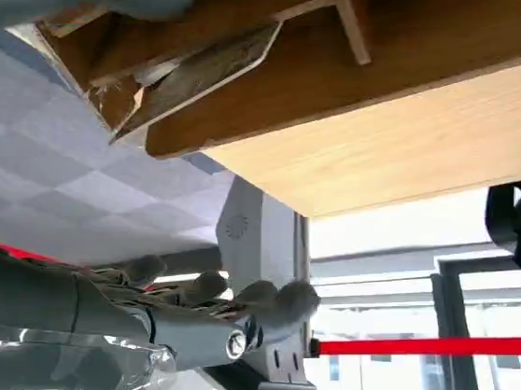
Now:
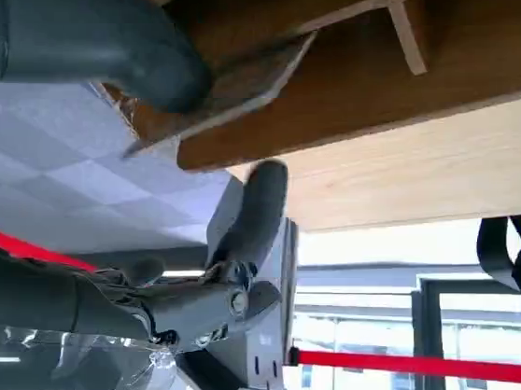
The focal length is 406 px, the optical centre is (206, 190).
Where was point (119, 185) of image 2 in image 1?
[127, 193]
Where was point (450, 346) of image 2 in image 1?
[476, 326]
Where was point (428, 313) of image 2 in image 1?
[449, 294]
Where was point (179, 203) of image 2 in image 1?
[188, 207]
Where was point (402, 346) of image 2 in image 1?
[429, 331]
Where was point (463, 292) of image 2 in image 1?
[484, 271]
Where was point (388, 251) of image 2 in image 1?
[403, 235]
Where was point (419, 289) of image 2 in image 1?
[438, 271]
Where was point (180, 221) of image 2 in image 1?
[191, 224]
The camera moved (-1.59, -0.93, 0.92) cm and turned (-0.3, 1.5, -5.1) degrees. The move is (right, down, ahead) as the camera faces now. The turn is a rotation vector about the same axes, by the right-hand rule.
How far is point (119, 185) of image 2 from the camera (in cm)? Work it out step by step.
Same point in image 1: (127, 193)
Lens distortion: small
Without the rotation = (127, 193) rotated by (0.3, -1.5, 5.1) degrees = (116, 183)
Disparity in x = 116 − 119 = -3 px, too small to triangulate
Depth ≈ 259.2 cm
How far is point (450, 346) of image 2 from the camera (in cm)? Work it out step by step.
Same point in image 1: (476, 326)
Lens distortion: small
Without the rotation = (476, 326) rotated by (0.3, -1.5, 5.1) degrees = (448, 344)
Disparity in x = 448 − 450 = -2 px, too small to triangulate
Depth ≈ 323.9 cm
